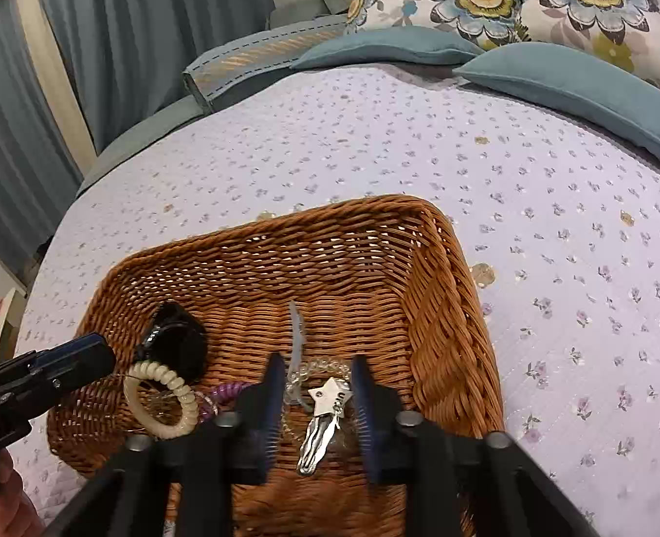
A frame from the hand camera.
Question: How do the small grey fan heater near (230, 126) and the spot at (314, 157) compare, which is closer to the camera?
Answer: no small grey fan heater in view

Question: For this image, is the camera closer to the spot at (525, 92) or not, when compared with the brown wicker basket near (270, 224)?
Answer: no

Question: I'd like the distance from the camera to the spot at (542, 127). Give it in centimetres.
Answer: 33.8

Question: I want to know how far the silver star hair clip is from the camera. Give it in centimetres.
Answer: 14.1

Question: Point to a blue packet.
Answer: no blue packet visible

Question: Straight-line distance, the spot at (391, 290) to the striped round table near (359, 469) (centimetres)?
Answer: not in frame

